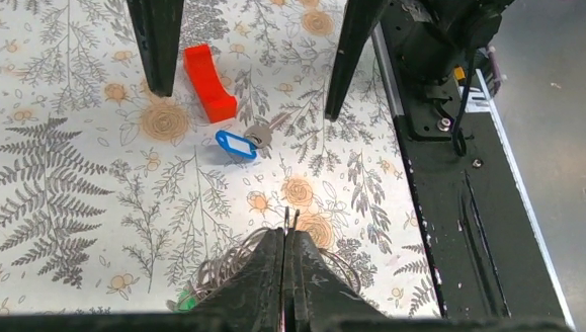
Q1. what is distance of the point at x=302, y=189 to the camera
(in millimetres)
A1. Its depth is about 408 mm.

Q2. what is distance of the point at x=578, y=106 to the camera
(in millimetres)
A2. Its depth is about 536 mm.

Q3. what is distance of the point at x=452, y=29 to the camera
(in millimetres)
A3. Its depth is about 405 mm.

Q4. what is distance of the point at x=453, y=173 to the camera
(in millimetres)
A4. Its depth is about 449 mm.

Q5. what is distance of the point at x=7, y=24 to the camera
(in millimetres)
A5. Its depth is about 429 mm.

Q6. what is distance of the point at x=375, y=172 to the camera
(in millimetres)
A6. Its depth is about 433 mm.

